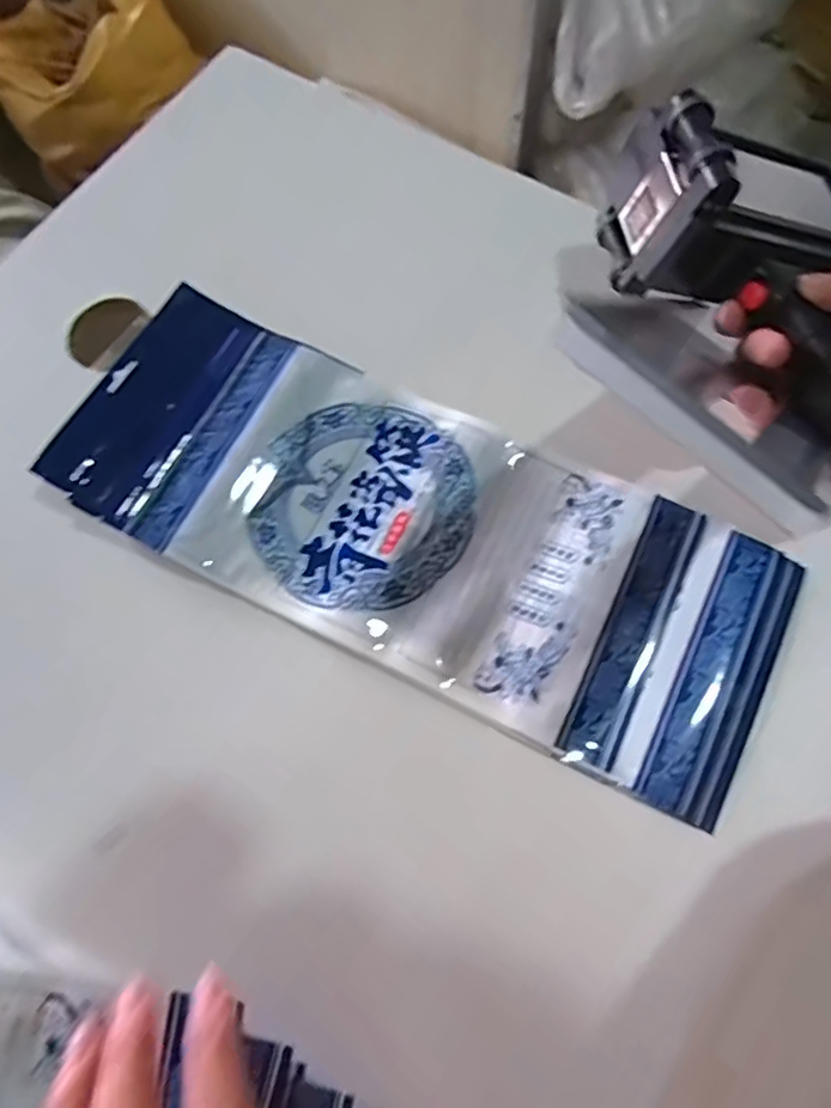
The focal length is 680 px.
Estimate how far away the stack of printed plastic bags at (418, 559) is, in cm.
37.1
